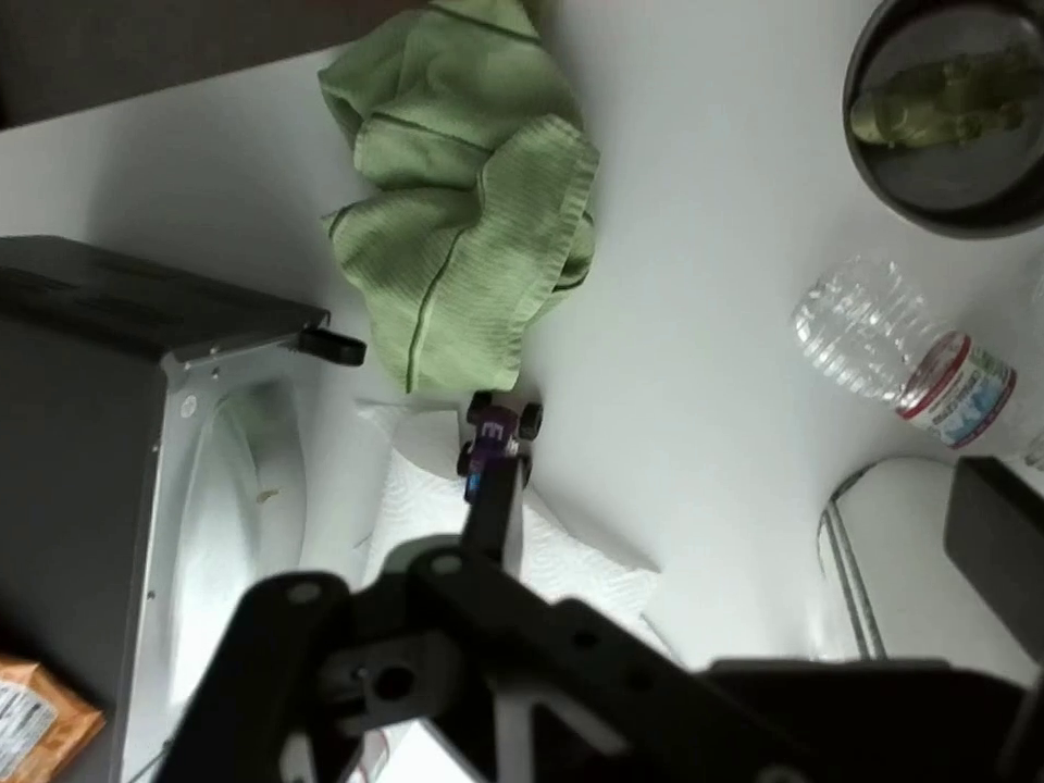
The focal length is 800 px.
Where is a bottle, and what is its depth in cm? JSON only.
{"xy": [895, 355], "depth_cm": 54.1}
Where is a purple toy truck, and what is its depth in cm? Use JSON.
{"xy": [504, 427], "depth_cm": 56.4}
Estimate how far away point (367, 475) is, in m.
0.631
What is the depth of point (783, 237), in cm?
54.0
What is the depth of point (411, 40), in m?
0.505
